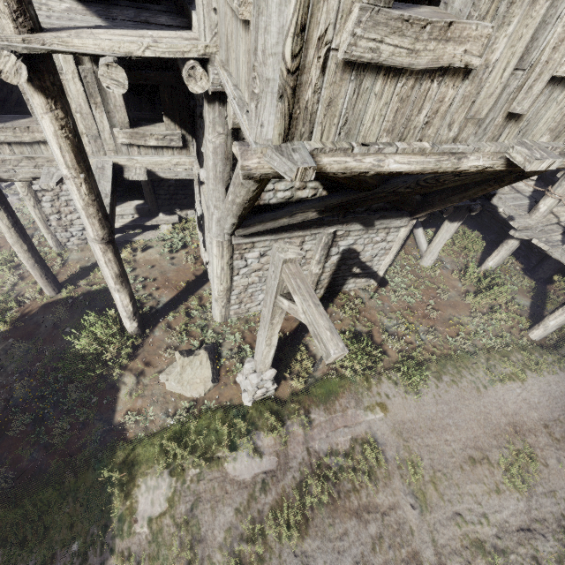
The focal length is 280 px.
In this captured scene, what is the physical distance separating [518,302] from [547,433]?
14.4 feet

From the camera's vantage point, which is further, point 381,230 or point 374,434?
point 381,230

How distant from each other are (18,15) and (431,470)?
31.4ft

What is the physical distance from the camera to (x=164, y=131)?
6.41m

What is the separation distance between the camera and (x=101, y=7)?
14.5 ft

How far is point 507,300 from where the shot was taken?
947cm

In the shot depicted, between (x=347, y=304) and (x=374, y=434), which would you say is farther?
(x=347, y=304)

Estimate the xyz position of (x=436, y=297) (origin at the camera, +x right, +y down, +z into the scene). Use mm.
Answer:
(5061, 508, 9281)

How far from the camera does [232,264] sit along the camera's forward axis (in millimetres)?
6586

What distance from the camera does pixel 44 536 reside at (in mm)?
5078

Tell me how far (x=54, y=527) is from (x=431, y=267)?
38.3 ft

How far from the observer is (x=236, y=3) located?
233 cm

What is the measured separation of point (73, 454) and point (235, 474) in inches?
143

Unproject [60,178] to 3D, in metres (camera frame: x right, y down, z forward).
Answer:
(-4.82, -2.25, 6.13)

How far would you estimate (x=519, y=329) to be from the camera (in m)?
8.70

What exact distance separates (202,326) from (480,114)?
24.2 feet

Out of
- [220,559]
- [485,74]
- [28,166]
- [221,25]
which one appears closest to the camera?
[485,74]

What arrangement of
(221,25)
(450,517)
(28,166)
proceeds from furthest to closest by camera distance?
(28,166), (450,517), (221,25)

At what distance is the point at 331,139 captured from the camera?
2684 mm

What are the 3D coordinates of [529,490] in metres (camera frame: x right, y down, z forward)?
(5.23, 4.41, 5.99)

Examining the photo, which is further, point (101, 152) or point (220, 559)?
point (101, 152)

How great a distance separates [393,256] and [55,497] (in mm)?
9588

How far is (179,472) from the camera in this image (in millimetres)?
5766
